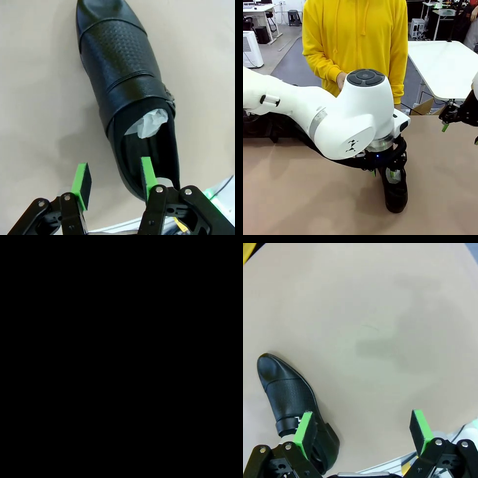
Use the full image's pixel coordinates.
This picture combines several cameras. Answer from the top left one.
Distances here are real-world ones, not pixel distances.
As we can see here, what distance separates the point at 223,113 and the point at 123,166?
0.21 m

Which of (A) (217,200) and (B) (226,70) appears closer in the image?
(B) (226,70)

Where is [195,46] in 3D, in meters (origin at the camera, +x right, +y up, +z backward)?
(0.119, 0.108, -0.239)

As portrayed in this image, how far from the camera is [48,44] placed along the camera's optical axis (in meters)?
0.20

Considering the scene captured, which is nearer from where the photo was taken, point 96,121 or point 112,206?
point 96,121

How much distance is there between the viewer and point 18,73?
20.5 centimetres

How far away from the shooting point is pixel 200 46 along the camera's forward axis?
24.0 cm

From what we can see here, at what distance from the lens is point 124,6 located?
187mm

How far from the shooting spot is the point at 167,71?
23.9 cm

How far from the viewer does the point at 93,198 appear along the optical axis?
26.0 cm

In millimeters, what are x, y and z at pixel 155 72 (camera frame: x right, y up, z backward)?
(38, 44, -168)

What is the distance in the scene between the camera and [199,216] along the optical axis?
0.252ft

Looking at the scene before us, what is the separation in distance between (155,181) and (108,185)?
169mm

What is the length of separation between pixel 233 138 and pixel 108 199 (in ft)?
0.83

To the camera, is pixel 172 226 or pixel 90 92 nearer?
pixel 90 92

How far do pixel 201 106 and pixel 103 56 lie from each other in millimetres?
178

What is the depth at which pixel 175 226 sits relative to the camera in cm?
47.5
